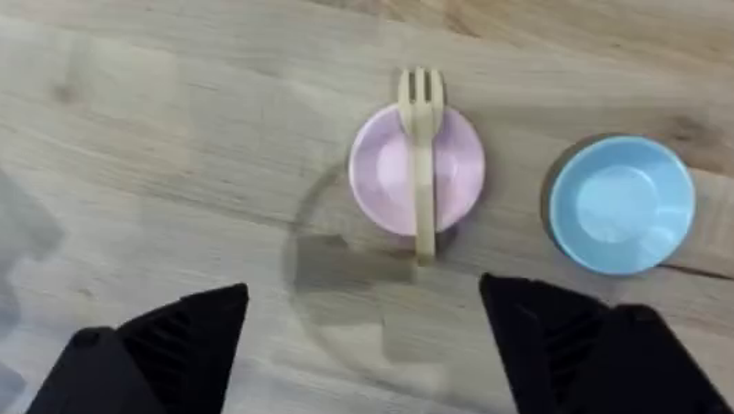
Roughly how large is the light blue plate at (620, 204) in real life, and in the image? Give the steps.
True size ≈ 8.4 cm
Edge pixels: (540, 204), (695, 204)
Size in pixels = 695 - 540 = 155 px
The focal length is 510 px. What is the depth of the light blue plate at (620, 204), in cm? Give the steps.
Distance from the camera = focal length · true size / size in pixels = 510 · 8.4 / 155 = 27.6 cm
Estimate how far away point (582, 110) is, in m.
0.293
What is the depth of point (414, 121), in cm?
28.9
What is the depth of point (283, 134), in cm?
31.2
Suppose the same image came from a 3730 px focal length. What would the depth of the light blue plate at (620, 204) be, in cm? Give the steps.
Distance from the camera = focal length · true size / size in pixels = 3730 · 8.4 / 155 = 202.1 cm
